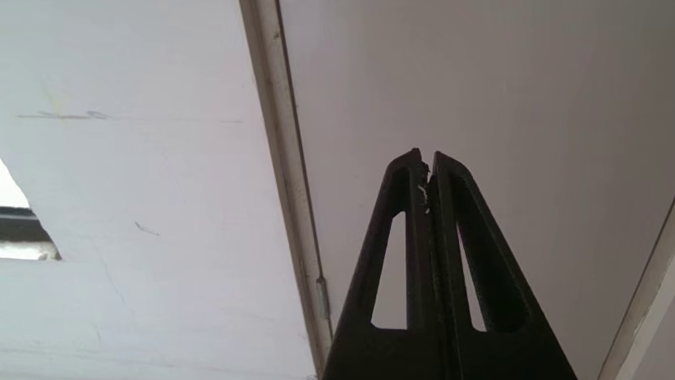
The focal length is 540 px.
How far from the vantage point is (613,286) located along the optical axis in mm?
718

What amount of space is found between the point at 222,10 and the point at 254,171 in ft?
0.694

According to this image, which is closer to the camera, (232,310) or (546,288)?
(546,288)

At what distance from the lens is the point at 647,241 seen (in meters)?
0.657

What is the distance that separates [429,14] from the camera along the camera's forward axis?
547 millimetres

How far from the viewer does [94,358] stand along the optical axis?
1.103m

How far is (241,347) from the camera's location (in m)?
0.979

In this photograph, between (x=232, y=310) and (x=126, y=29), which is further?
(x=232, y=310)

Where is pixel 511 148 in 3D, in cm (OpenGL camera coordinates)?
(20.8, 4.9, -62.2)

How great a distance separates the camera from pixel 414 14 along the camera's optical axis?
1.806 feet

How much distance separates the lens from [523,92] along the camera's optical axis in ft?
1.887

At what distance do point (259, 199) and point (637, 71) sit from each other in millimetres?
481

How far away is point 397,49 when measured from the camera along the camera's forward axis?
0.579m

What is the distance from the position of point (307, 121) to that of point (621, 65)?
358mm

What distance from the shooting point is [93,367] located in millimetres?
1131

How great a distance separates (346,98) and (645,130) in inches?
13.41

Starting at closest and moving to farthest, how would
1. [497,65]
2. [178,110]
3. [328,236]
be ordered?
1. [497,65]
2. [178,110]
3. [328,236]

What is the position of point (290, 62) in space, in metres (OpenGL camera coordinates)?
(-0.053, 0.146, -0.619)

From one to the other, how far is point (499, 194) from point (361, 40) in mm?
259

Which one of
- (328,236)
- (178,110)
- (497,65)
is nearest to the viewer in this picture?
(497,65)

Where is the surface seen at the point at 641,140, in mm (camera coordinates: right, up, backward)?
(344, 56, -578)

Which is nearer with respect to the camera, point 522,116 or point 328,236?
point 522,116

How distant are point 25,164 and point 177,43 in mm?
336
